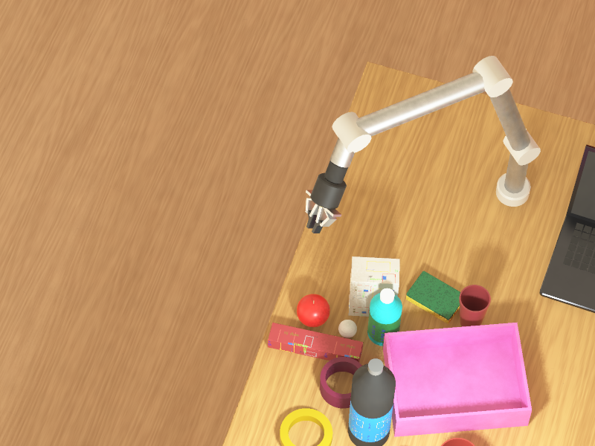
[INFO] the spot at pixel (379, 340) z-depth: 4.53 meters
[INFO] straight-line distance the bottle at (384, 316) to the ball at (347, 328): 0.12 meters
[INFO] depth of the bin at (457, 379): 4.51 meters
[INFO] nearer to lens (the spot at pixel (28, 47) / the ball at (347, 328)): the ball at (347, 328)
